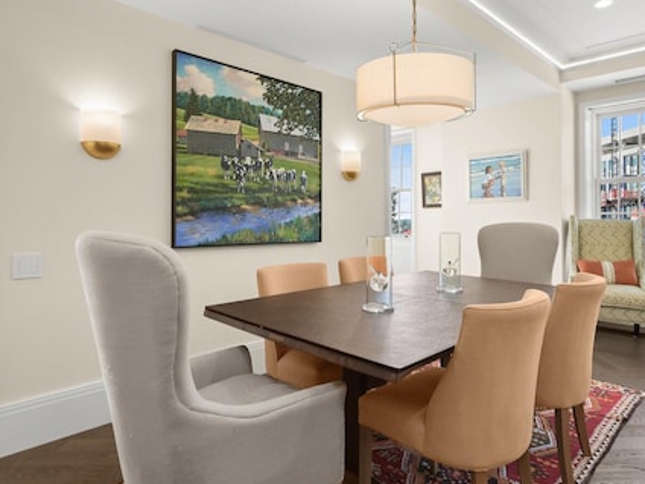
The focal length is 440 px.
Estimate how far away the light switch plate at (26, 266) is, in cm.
227.7
